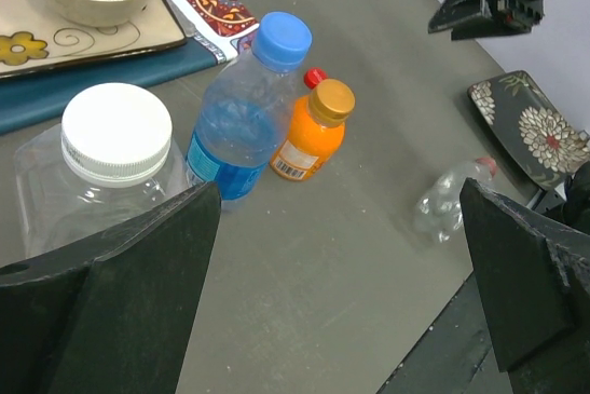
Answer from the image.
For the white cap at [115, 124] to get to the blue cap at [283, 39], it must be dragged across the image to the right.
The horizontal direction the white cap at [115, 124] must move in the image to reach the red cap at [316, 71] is right.
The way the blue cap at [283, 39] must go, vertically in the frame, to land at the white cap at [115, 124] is down.
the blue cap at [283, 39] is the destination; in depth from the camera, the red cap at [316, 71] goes closer
